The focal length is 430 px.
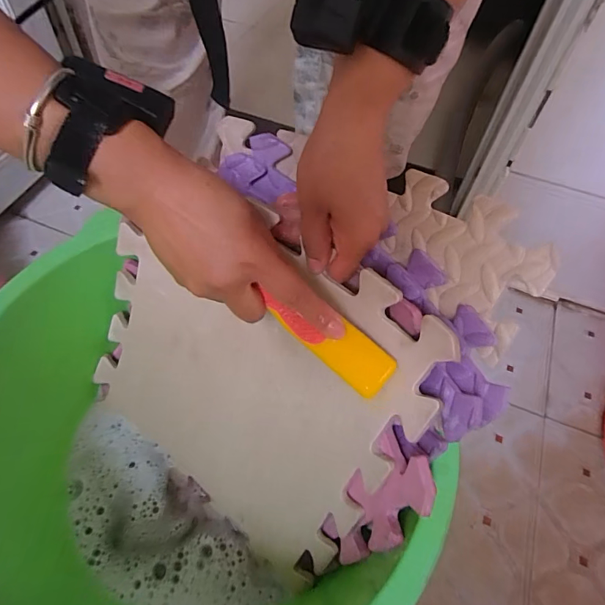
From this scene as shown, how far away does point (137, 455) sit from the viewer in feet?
1.46

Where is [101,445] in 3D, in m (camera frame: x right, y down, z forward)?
(-0.211, 0.150, 0.447)

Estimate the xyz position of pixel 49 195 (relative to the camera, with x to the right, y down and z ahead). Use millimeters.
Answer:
(-416, -175, 699)

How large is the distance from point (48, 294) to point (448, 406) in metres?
0.34

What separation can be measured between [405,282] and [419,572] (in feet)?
0.62

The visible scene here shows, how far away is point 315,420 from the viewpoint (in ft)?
1.12

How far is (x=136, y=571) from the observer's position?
387 mm

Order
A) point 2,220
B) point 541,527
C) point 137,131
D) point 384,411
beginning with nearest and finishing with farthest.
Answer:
1. point 137,131
2. point 384,411
3. point 541,527
4. point 2,220

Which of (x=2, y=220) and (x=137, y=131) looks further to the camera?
(x=2, y=220)

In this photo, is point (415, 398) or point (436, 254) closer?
point (415, 398)

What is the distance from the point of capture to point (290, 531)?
0.37 metres

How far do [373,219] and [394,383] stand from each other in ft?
0.36

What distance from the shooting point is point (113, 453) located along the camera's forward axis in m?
0.44

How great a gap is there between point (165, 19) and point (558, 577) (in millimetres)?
676

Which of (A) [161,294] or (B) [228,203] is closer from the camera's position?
(B) [228,203]

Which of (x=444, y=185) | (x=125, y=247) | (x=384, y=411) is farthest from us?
(x=125, y=247)

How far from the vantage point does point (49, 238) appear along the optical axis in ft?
2.15

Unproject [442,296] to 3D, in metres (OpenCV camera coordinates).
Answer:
(0.104, -0.004, 0.317)

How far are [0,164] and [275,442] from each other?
0.57 meters

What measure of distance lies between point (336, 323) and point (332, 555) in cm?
19.9

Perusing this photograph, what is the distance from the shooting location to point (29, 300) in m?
0.35

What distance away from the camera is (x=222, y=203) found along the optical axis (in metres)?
0.27

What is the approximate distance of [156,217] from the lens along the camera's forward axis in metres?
0.27
